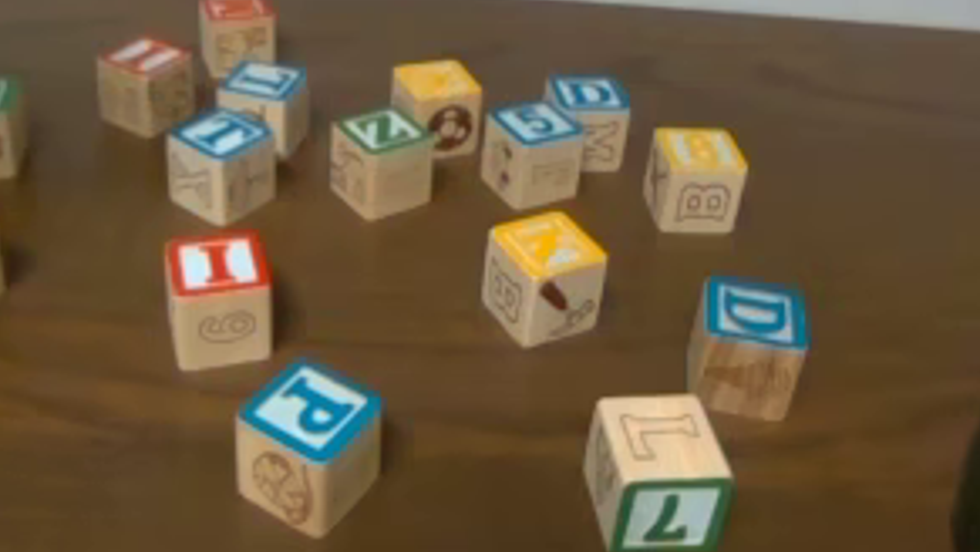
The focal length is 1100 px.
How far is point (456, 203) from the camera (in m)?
0.440
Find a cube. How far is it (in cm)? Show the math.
Pixel: (314, 415)
Endpoints: (273, 513), (341, 378)
Span in the image = √((341 − 273)² + (513 − 378)²) = 151 px
Physical span ≈ 4.1 cm
Depth = focal length × physical span ÷ span in the image = 1100 × 4.1 ÷ 151 = 29.9 cm
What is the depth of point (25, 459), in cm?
31.4
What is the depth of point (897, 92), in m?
0.547
